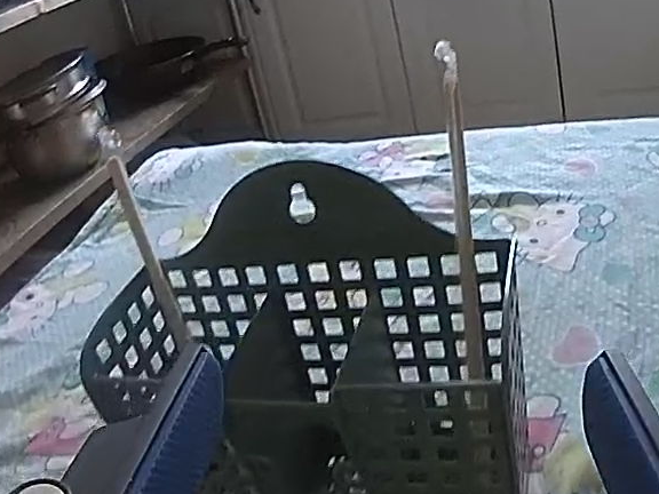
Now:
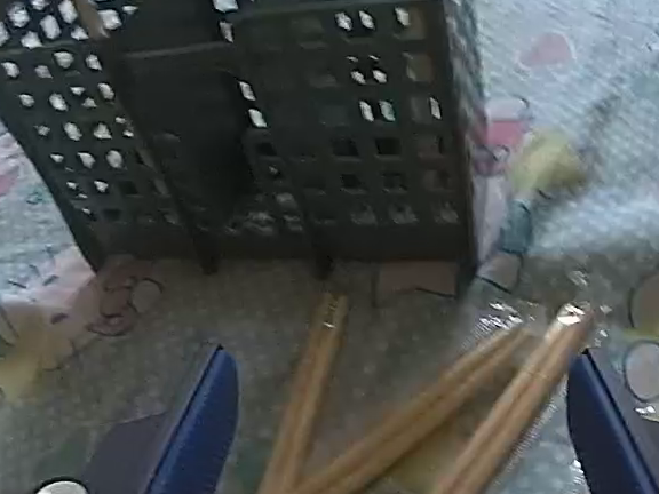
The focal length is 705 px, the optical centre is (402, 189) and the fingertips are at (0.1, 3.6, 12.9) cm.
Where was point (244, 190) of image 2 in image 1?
[318, 481]
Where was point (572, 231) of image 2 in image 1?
out of view
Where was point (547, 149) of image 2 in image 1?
[579, 452]
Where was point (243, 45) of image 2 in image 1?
[336, 406]
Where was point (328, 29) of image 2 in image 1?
[409, 401]
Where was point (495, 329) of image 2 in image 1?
out of view
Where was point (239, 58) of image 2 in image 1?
[333, 414]
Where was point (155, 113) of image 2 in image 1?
[252, 441]
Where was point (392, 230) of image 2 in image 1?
out of view
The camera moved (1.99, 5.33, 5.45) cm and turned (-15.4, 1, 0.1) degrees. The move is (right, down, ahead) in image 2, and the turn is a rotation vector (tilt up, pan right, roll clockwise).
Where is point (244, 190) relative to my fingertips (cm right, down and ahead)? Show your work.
Same point in image 1: (318, 481)
Lens distortion: too large to triangulate
Estimated depth ~ 25.6 cm
Right of the camera ~ -5.9 cm
Down from the camera ~ 0.0 cm
From the fingertips = (right, down, depth) - fingertips = (-5.9, 0.0, 25.6) - (0.1, 3.6, 12.9) = (-6.0, -3.6, 12.7) cm
Between the fingers? no
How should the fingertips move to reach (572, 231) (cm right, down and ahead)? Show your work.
Same point in image 1: out of view, so can't triangulate
Estimated depth ~ 24.5 cm
Right of the camera = (x - centre x) * depth / focal length = (572 - 402) * 24.5 / 705 = 5.9 cm
Down from the camera = (y - centre y) * depth / focal length = (231 - 189) * 24.5 / 705 = 1.5 cm
From the fingertips = (right, down, depth) - fingertips = (5.9, 1.5, 24.5) - (0.1, 3.6, 12.9) = (5.8, -2.1, 11.6) cm
Between the fingers? no
